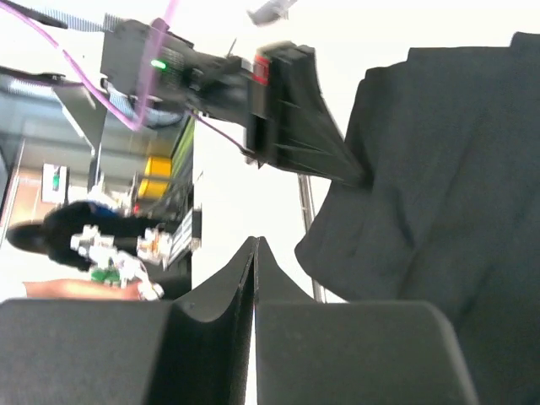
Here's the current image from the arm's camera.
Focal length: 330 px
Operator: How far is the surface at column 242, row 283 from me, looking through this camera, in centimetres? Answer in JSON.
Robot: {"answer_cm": 9.3}
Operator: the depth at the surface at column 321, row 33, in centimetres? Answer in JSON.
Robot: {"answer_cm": 49.1}
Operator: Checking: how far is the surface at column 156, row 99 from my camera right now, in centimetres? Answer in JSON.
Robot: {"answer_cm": 28.0}
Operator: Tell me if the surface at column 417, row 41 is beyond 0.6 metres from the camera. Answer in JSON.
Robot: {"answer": false}
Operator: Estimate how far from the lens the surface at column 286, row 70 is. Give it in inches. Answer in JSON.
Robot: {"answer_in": 10.0}
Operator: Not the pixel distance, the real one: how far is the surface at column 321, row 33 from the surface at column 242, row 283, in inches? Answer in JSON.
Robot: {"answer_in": 19.5}
